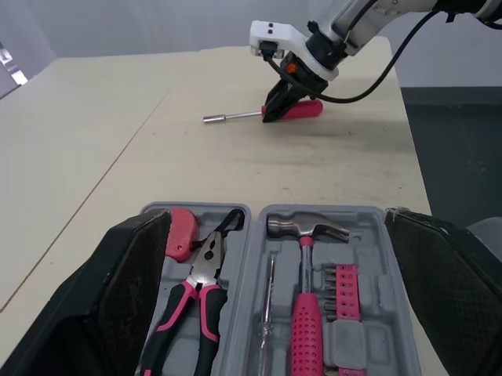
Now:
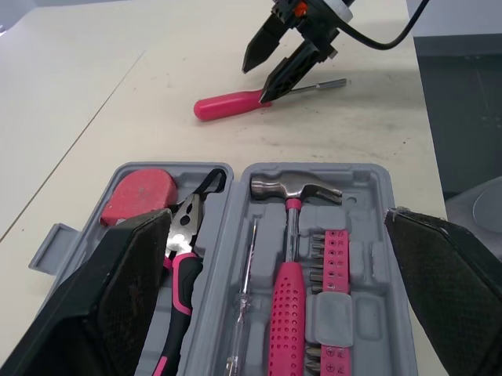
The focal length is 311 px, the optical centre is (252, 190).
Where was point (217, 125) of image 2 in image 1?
[232, 169]
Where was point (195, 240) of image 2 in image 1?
[219, 273]
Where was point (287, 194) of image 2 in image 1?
[300, 233]
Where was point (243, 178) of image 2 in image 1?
[260, 218]
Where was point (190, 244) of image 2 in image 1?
[214, 276]
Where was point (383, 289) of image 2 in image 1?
[390, 318]
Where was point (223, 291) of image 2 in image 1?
[247, 320]
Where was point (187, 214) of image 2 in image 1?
[210, 249]
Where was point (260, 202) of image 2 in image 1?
[276, 240]
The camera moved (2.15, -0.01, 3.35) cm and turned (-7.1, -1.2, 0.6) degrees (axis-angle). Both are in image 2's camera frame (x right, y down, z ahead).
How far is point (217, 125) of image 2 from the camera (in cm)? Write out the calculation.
Match in image 1: (232, 169)
Lens distortion: small
With the camera's turn undone = (232, 169) rotated by (7.1, 1.2, -0.6) degrees = (238, 130)
Parallax in x = 238 - 217 = 21 px
Pixels from centre = 238 - 252 = -14 px
Depth = (focal length · move right - pixels from centre · move ahead) / parallax = (311 · 2.15 - (-14) · 3.35) / 21 = (668.65 - (-46.9)) / 21 = 715.55 / 21 = 34.1 cm
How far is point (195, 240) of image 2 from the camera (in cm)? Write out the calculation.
Match in image 1: (219, 273)
Lens distortion: small
With the camera's turn undone = (219, 273) rotated by (7.1, 1.2, -0.6) degrees = (227, 233)
Parallax in x = 227 - 195 = 32 px
Pixels from centre = 227 - 252 = -25 px
Depth = (focal length · move right - pixels from centre · move ahead) / parallax = (311 · 2.15 - (-25) · 3.35) / 32 = (668.65 - (-83.75)) / 32 = 752.4 / 32 = 23.5 cm
